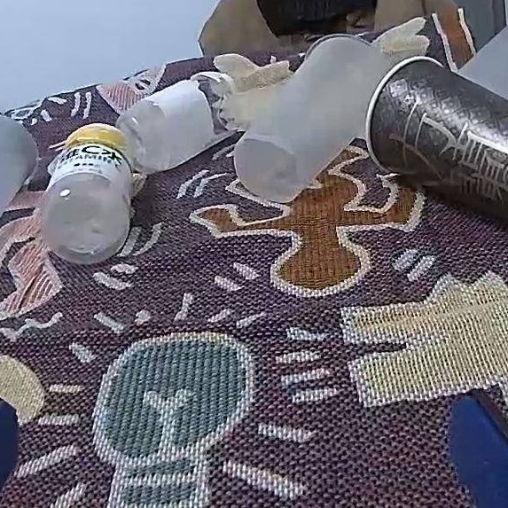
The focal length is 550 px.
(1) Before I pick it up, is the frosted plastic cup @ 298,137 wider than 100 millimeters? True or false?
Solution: False.
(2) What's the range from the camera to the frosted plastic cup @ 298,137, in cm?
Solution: 37.8 centimeters.
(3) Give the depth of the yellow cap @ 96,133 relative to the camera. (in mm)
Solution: 433 millimeters.
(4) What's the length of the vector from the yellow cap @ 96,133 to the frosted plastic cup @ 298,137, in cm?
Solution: 16.8 centimeters.
